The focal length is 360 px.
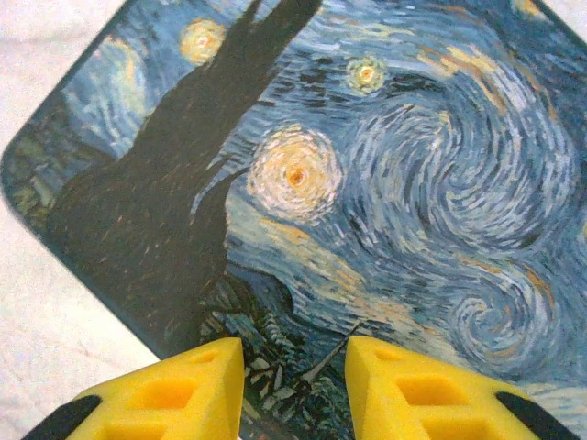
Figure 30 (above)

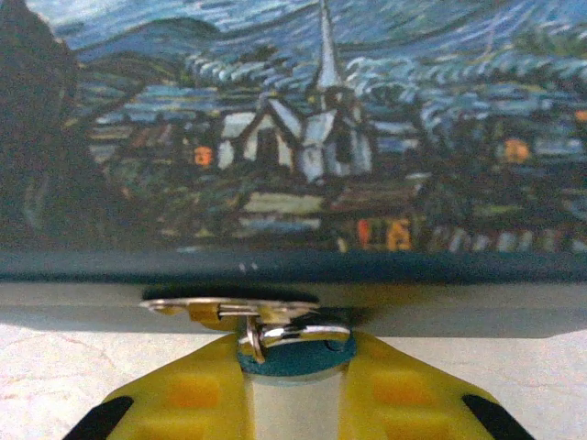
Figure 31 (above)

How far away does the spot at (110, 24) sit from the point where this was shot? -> About 71 mm
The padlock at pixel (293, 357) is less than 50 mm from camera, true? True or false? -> False
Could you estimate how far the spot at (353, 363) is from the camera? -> About 74 mm
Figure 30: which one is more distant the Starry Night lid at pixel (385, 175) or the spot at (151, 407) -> The Starry Night lid at pixel (385, 175)
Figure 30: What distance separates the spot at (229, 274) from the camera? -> About 114 mm
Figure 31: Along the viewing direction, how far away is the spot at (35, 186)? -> About 62 mm
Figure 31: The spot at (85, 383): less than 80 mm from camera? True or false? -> False
